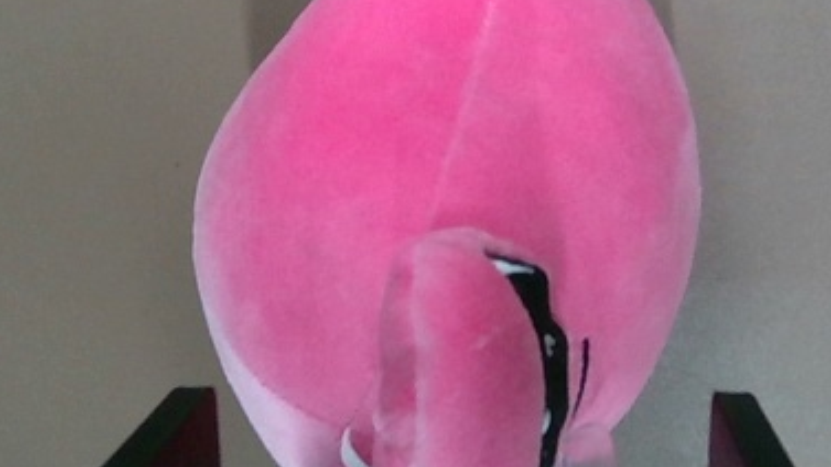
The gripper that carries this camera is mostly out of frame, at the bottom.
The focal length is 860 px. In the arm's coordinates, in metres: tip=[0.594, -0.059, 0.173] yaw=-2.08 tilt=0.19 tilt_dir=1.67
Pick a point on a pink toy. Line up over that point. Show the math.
Pink toy: pixel (448, 203)
Where the gripper would land: (465, 446)
Error right in the image ≈ -0.009 m
Error up in the image ≈ 0.039 m
Image right, in the arm's axes = (cos(yaw), sin(yaw)) = (cos(-2.08), sin(-2.08)) = (-0.487, -0.873)
Image up, in the arm's axes = (-sin(yaw), cos(yaw)) = (0.873, -0.487)
Move = error right * image right + error up * image up = -0.009 * (-0.487, -0.873) + 0.039 * (0.873, -0.487) = (0.038, -0.011) m
Goal = tip + move = (0.594, -0.059) + (0.038, -0.011) = (0.632, -0.070) m
Length of the move = sqrt(0.038^2 + (-0.011)^2) = 0.040 m
Lined up before moving (within 0.02 m)? 0.040 >= 0.02, so no
